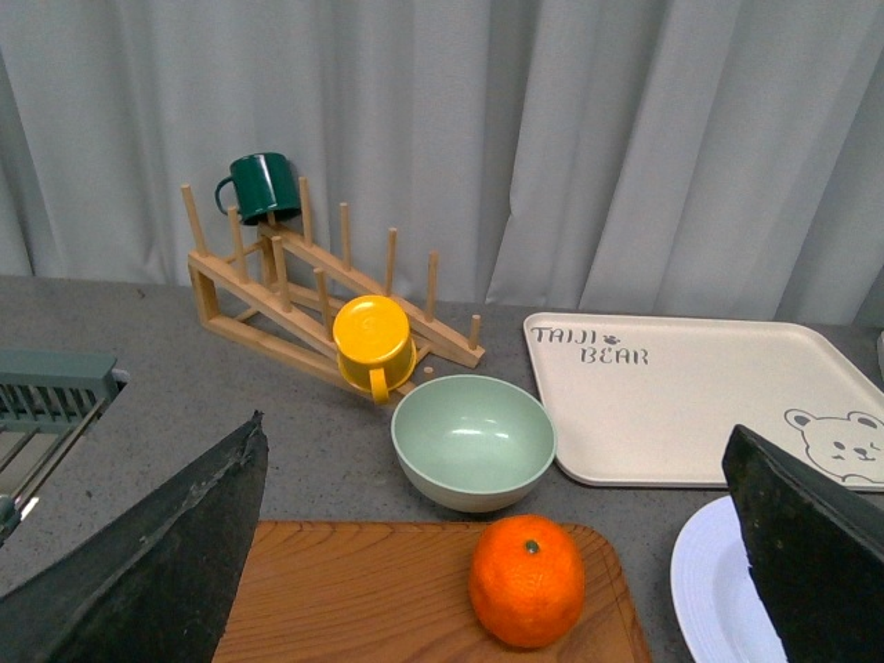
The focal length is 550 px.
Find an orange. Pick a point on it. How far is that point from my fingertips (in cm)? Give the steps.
Where the fingertips would meet: pixel (497, 439), depth ≈ 10.2 cm
Orange: pixel (528, 580), depth ≈ 32.5 cm
Forward = object depth - fingertip depth = 32.5 - 10.2 = 22.3 cm
Right of the fingertips ≈ 4.1 cm
Down from the fingertips ≈ 12.4 cm
Straight-line distance = √(forward² + right² + down²) = √(22.3² + 4.1² + 12.4²) = 25.8 cm
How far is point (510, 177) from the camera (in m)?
0.656
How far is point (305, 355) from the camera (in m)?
0.594
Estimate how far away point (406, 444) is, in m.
0.463
